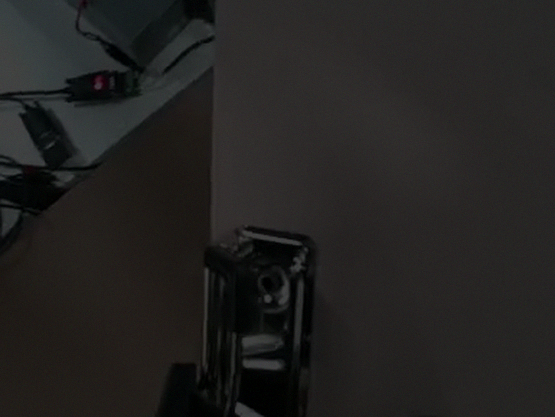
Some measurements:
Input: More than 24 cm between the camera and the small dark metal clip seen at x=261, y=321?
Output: nope
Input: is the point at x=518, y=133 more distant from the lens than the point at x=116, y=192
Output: nope
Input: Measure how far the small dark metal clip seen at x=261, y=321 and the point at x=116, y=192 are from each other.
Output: 52.7 cm
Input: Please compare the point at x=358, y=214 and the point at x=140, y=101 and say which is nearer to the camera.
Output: the point at x=358, y=214
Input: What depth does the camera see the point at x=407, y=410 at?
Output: 11.7 cm
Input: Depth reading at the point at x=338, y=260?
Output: 12.0 cm
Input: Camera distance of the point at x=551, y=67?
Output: 10.6 cm
